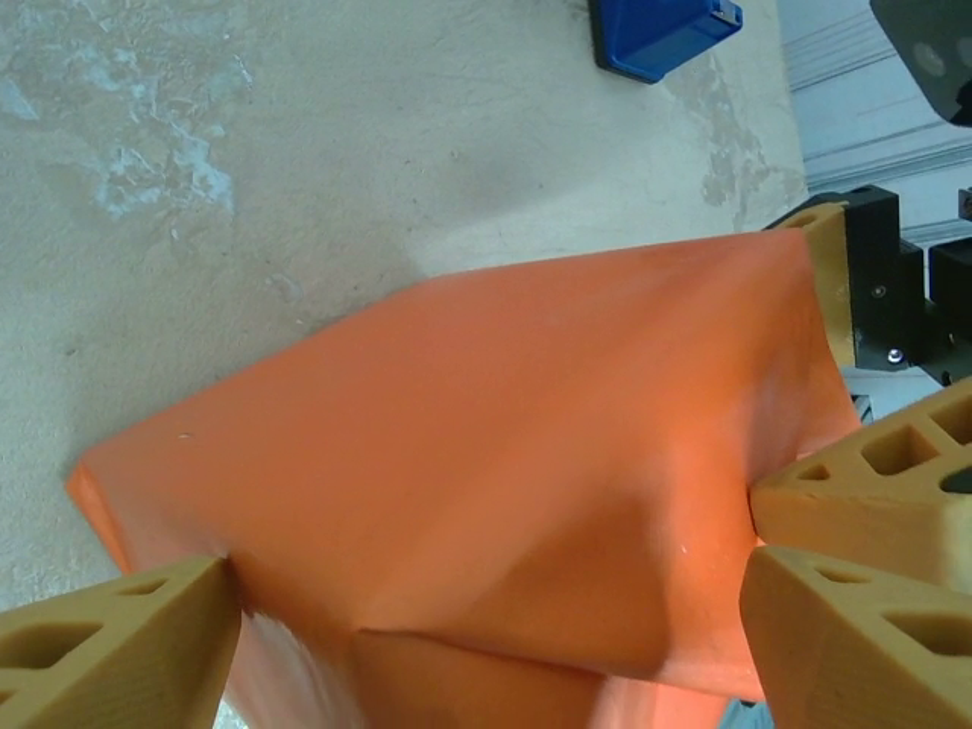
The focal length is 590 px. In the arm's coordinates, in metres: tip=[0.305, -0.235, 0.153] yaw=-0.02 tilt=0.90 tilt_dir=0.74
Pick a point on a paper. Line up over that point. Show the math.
Paper: at (500, 456)
Spot straight below the gripper: (485, 576)
Error right in the image ≈ 0.002 m
Error up in the image ≈ 0.019 m
Image right, in the arm's axes = (cos(yaw), sin(yaw)) = (cos(-0.02), sin(-0.02)) = (1.000, -0.020)
Image up, in the arm's axes = (-sin(yaw), cos(yaw)) = (0.020, 1.000)
Move = error right * image right + error up * image up = 0.002 * (1.000, -0.020) + 0.019 * (0.020, 1.000) = (0.002, 0.019) m
Goal = tip + move = (0.305, -0.235) + (0.002, 0.019) = (0.307, -0.216) m
Distance to move = sqrt(0.002^2 + 0.019^2) = 0.019 m
Lined up before the move (within 0.02 m)? 0.019 < 0.02, so yes
